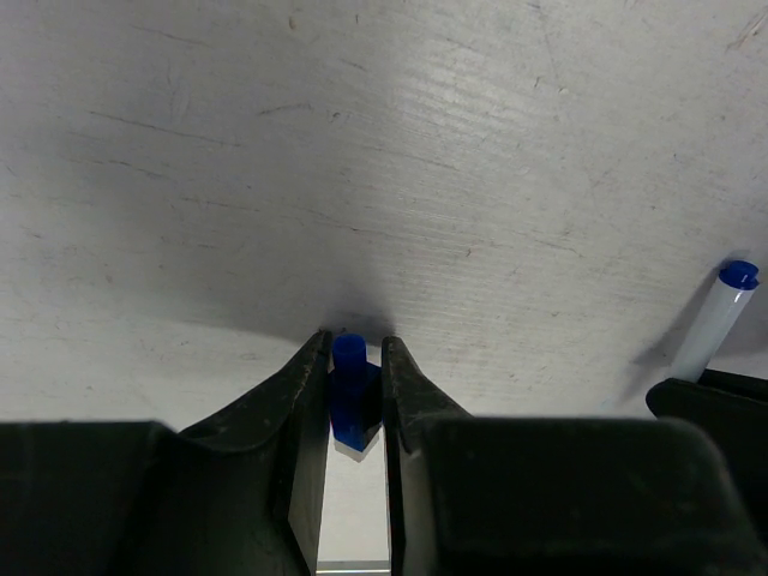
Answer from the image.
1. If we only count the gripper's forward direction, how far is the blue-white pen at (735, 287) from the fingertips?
~0.008 metres
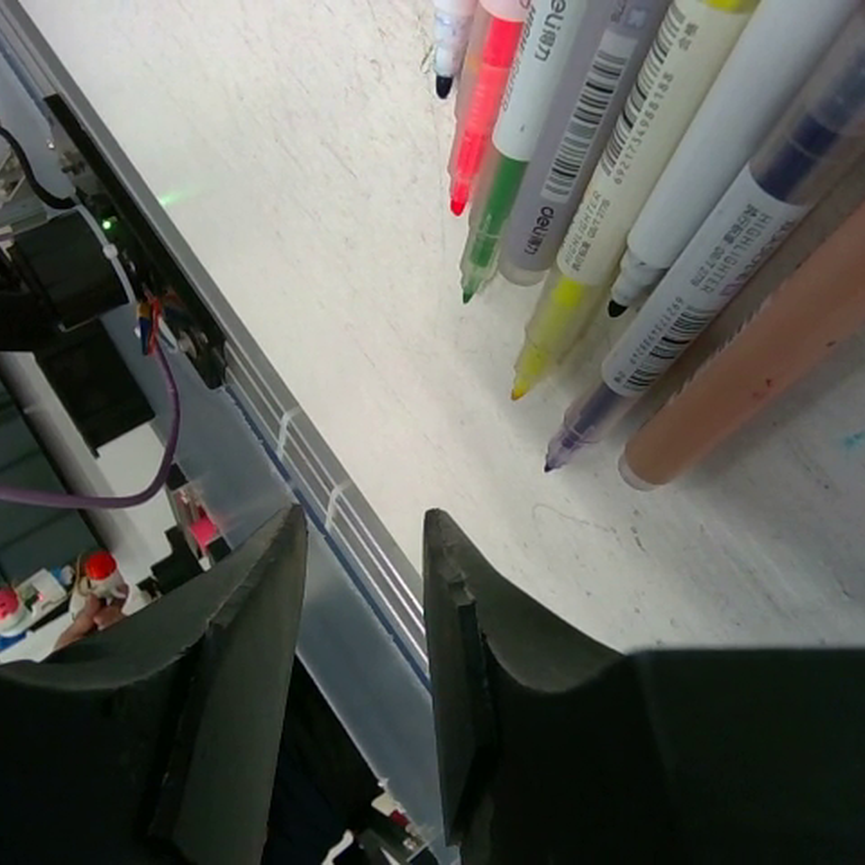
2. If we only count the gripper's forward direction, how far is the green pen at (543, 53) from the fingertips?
~0.030 metres
